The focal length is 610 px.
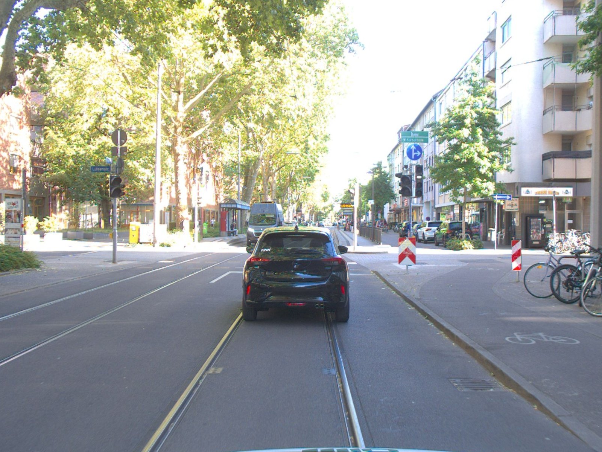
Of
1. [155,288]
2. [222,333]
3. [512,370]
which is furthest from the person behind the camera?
[155,288]

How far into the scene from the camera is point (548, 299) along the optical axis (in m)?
11.7

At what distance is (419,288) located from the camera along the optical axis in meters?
13.7

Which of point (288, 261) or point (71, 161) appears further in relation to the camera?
point (71, 161)

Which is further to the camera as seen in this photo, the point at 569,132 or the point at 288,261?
the point at 569,132

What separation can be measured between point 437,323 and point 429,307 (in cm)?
134

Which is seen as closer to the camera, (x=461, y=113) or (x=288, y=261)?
(x=288, y=261)

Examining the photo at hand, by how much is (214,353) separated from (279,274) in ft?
6.47

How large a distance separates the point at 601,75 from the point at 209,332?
12.9m

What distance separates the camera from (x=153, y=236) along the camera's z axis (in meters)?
36.2

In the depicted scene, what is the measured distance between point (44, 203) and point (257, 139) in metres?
21.4

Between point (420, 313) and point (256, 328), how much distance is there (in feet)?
10.4

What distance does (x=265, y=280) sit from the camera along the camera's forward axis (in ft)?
29.4

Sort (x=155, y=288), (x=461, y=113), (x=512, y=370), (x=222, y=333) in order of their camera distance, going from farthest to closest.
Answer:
(x=461, y=113)
(x=155, y=288)
(x=222, y=333)
(x=512, y=370)

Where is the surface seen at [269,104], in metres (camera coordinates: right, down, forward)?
(-1.77, -6.61, 34.64)

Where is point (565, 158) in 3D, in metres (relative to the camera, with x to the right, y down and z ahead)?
(15.63, -3.81, 35.47)

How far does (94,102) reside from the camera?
34.7m

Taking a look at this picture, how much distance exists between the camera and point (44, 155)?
56075mm

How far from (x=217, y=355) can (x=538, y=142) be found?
34628 millimetres

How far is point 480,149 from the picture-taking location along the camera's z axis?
33924 millimetres

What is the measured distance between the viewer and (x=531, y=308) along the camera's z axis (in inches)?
412

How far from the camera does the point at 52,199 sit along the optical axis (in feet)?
205

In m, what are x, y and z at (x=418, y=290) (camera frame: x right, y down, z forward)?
(2.61, 1.35, 13.35)
